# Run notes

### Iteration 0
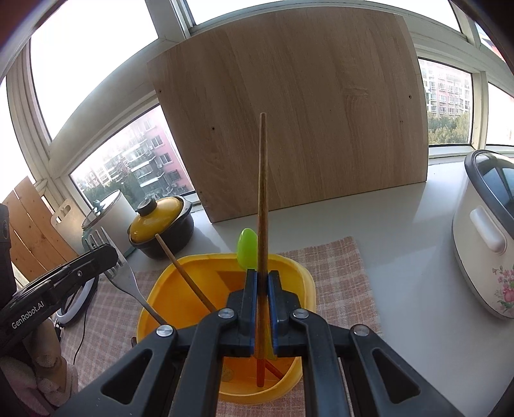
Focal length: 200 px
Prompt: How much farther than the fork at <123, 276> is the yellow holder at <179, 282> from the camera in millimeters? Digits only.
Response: 58

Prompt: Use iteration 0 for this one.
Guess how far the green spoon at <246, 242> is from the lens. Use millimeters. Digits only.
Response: 155

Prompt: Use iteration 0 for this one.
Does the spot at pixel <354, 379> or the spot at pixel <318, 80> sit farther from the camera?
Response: spot at pixel <318, 80>


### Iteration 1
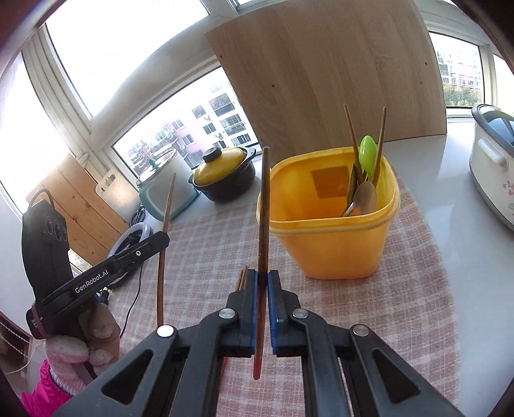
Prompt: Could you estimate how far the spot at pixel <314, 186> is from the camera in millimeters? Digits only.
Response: 261

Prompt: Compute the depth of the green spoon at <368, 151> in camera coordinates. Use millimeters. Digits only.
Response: 183

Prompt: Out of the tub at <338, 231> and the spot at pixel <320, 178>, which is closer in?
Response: tub at <338, 231>

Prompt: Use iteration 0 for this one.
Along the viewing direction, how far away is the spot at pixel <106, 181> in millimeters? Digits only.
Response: 551

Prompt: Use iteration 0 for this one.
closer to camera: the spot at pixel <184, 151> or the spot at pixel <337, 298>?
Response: spot at pixel <337, 298>

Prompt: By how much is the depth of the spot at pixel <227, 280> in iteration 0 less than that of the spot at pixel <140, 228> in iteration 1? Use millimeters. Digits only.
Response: 389

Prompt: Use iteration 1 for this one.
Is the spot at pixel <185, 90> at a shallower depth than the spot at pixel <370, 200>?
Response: Nope

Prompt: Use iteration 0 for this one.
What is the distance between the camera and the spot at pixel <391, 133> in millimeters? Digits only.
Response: 307

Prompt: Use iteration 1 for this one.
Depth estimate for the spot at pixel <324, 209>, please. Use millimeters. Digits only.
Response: 282

